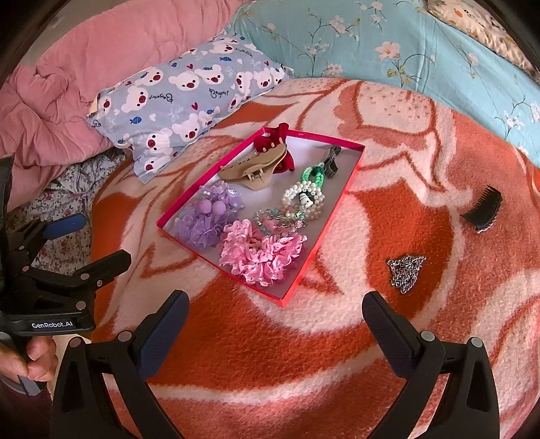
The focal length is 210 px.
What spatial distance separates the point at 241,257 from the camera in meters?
0.20

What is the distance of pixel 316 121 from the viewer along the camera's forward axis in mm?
405

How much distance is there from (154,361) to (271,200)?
25.5cm

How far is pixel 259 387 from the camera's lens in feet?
0.51

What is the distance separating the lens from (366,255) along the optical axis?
0.740 feet

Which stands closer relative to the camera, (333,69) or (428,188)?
(428,188)

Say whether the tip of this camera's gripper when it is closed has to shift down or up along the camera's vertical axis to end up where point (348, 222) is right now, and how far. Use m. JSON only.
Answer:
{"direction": "up", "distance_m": 0.050}

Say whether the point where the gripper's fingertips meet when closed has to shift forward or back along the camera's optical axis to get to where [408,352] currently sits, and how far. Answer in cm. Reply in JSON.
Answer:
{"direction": "back", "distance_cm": 7.3}

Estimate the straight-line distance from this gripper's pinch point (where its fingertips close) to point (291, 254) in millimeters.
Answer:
68

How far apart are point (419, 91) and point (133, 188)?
2.403 ft

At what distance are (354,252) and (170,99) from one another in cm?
48.0

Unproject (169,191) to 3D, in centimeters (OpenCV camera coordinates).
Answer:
(-19.3, -7.6, 35.0)

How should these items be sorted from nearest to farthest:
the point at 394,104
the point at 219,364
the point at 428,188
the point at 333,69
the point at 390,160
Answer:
1. the point at 219,364
2. the point at 428,188
3. the point at 390,160
4. the point at 394,104
5. the point at 333,69

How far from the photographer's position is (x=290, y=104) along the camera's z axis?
1.527ft

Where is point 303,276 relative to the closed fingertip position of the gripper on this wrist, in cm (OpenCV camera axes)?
(3.1, 1.1, 8.9)

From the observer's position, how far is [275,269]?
200 mm

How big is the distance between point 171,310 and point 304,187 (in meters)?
0.22

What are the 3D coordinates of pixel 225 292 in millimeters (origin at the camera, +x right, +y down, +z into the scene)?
(-53, 66, 221)

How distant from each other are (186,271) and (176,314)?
6.51 inches

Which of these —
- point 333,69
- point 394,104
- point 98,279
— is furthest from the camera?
point 333,69

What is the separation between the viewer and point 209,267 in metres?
0.24

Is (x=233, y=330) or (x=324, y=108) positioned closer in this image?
(x=233, y=330)

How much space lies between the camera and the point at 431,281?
18.7 cm

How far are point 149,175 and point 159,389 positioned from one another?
42.7cm

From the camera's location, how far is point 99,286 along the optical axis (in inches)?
3.94

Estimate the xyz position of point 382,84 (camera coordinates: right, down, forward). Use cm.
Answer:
(27.0, -36.9, 36.8)

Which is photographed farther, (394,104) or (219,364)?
(394,104)
